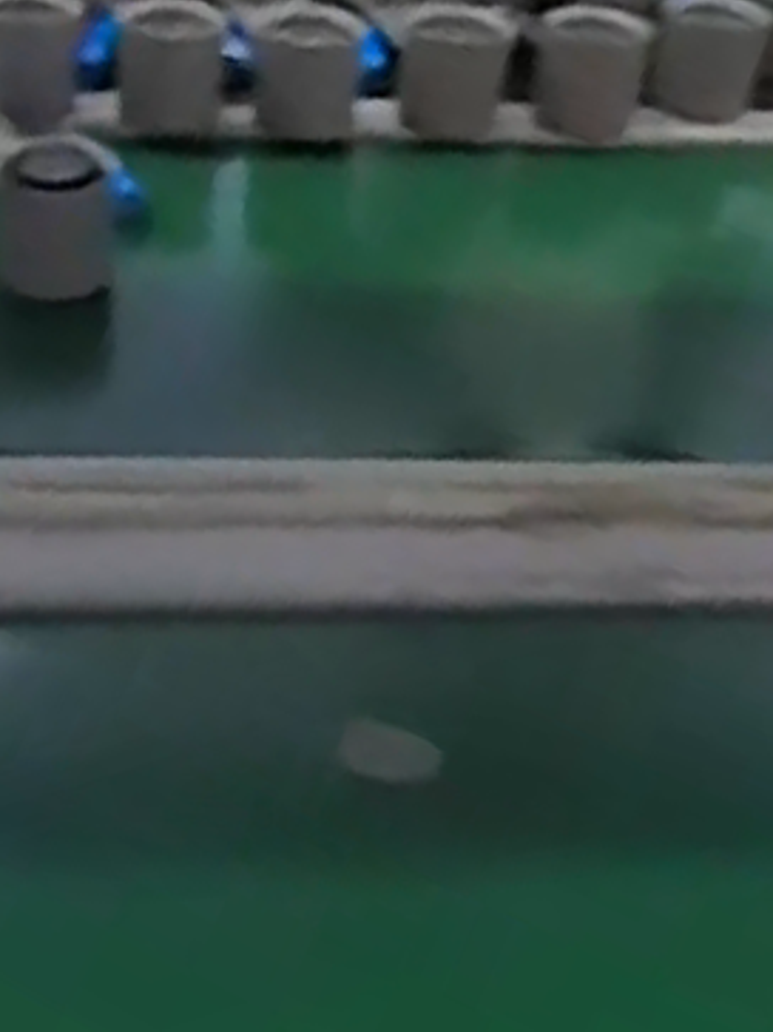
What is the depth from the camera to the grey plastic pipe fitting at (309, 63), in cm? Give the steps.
Edges: (309, 2), (309, 142)
Physical span across the view ≈ 7.7 cm
Apparent span = 142 - 2 = 140 px
Focal length ≈ 1750 px
Depth = focal length × physical span / apparent span = 1750 × 7.7 / 140 = 96.2 cm
